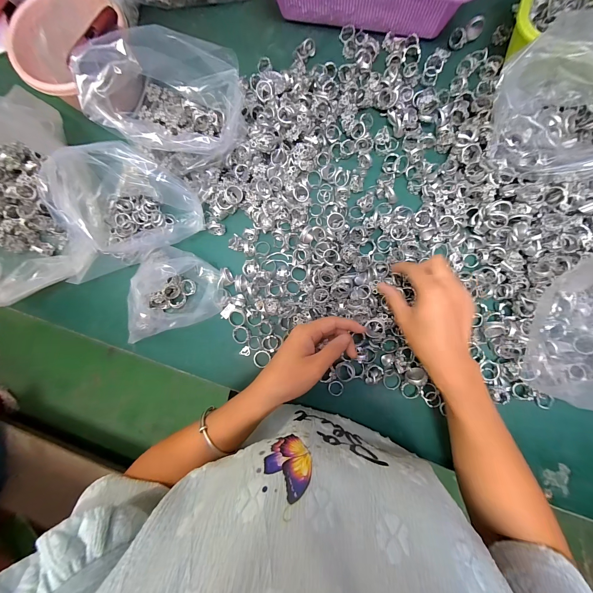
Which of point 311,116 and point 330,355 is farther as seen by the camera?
point 311,116

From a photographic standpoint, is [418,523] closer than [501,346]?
Yes

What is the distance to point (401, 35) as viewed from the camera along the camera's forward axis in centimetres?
39.4

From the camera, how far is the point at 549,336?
0.33 m

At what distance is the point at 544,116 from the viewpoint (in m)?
0.31

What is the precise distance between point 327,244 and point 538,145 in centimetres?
27.9

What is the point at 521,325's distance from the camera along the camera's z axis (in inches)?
13.27

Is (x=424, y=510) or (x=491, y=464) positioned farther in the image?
(x=491, y=464)

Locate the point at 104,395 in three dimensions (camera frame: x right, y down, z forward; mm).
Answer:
(-736, 381, 1018)

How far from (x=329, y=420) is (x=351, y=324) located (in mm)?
111

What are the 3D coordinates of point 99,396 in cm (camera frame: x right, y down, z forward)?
(-75.2, 38.2, 101.3)

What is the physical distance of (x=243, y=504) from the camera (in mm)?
176

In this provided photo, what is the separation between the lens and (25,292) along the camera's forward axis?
335 millimetres

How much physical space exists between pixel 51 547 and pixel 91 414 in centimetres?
107.2

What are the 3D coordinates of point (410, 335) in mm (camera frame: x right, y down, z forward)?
(118, 40, 272)

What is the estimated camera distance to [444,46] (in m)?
0.40

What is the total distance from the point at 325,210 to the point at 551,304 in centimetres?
30.8

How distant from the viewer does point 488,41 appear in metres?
0.40

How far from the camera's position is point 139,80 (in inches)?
12.93

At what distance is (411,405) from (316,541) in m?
0.24

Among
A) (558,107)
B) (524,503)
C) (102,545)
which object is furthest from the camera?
(558,107)

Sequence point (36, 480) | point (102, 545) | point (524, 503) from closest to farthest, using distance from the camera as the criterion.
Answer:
point (102, 545) → point (524, 503) → point (36, 480)

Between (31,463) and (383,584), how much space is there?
1.20 meters
